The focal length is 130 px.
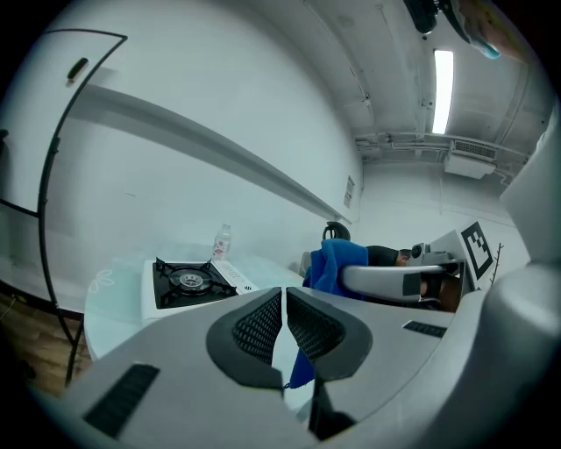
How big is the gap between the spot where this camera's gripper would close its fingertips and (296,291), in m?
0.015

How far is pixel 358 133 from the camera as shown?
2093mm

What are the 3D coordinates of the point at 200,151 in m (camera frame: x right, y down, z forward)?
(-0.540, -0.485, 0.742)

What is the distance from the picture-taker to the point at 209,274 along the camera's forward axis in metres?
0.381

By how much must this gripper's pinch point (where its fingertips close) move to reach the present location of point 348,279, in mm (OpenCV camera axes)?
(55, -1, 1)

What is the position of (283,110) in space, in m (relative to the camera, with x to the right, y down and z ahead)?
(0.022, -1.011, 0.965)

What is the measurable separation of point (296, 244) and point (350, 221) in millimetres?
1576

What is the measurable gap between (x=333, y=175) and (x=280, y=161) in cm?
105.1

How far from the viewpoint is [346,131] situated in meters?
1.956

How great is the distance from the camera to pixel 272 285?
61.9cm

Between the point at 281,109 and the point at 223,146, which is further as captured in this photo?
the point at 281,109

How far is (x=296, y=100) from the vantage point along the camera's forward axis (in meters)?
1.046

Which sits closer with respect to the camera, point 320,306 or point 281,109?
point 320,306

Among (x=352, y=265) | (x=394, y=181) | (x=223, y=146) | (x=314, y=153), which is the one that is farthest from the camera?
(x=394, y=181)

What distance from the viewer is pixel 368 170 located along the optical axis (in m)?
2.797

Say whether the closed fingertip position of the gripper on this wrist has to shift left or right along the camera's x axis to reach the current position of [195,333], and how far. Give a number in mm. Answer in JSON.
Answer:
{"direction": "left", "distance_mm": 48}

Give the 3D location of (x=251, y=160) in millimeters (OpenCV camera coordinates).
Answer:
(-242, -506, 996)

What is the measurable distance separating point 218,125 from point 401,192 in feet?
10.974

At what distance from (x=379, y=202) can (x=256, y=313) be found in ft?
11.002

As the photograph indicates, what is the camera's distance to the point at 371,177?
273.5 cm

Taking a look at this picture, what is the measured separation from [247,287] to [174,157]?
86.4 centimetres

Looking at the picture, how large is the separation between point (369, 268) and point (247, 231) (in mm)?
1082

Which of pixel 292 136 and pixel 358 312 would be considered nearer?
pixel 358 312

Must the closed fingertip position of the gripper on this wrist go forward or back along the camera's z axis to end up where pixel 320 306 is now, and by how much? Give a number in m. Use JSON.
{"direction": "back", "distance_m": 0.038}

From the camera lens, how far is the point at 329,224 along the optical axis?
91.1cm

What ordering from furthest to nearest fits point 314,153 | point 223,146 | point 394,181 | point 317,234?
point 394,181, point 317,234, point 314,153, point 223,146

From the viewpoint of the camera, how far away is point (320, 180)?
1526 millimetres
